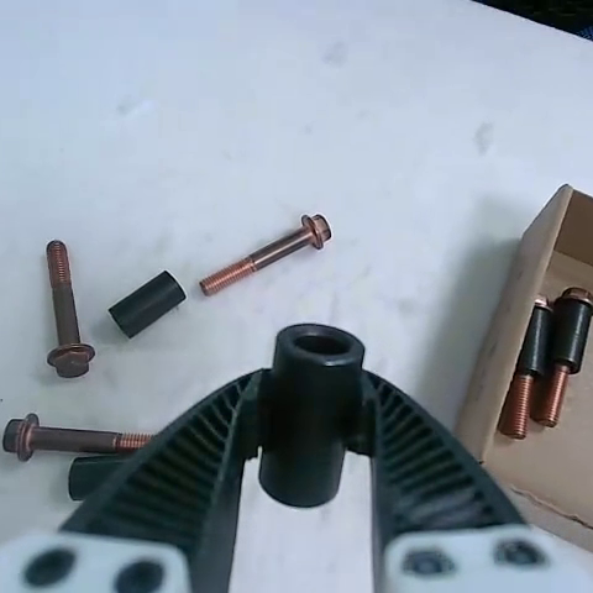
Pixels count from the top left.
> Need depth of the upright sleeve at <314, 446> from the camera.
Estimated at 12.8 centimetres.
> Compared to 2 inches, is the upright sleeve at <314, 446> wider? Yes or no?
no
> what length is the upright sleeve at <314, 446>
4.4 centimetres.
